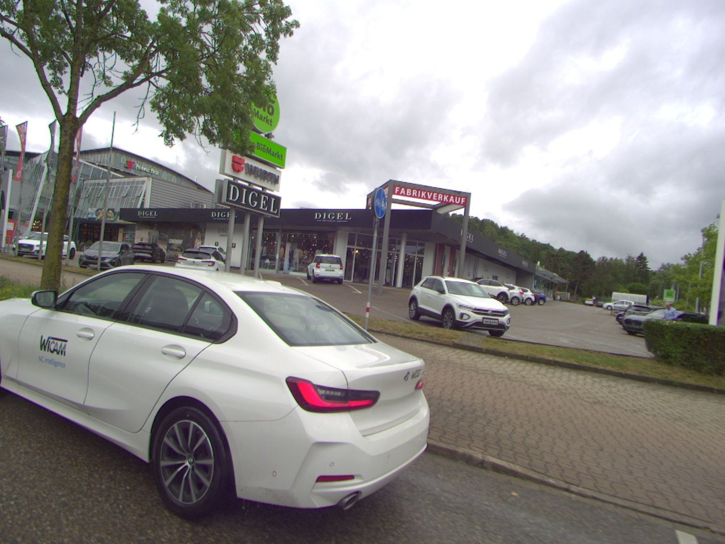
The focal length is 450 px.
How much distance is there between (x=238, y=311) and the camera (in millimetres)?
2932

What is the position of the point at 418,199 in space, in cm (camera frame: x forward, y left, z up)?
(2429, -296, 374)

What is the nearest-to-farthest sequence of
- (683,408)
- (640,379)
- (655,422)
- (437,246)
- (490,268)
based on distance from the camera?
(655,422) → (683,408) → (640,379) → (437,246) → (490,268)

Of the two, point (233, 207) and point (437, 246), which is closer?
point (233, 207)

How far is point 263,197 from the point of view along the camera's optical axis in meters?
17.9

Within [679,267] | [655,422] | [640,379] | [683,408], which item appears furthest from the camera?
[679,267]

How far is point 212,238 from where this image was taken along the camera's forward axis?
3633 centimetres

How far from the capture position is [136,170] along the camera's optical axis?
76694 mm

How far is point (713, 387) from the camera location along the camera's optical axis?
33.5 ft

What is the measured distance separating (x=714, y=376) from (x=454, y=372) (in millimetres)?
7291

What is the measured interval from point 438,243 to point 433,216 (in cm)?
635

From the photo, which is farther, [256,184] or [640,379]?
[256,184]

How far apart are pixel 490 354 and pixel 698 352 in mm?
4957

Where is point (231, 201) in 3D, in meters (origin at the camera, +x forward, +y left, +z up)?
(16.38, 4.84, 2.52)

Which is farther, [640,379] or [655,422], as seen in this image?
[640,379]

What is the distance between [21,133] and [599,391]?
1128 inches

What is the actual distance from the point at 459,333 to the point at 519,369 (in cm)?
259

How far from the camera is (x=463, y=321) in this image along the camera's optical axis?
12.5 m

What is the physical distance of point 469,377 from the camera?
7.75m

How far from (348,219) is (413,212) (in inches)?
171

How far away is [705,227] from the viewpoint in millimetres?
21413

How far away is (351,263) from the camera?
115 ft

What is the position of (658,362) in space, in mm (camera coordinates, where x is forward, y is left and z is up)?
(10967, -7084, -2090)
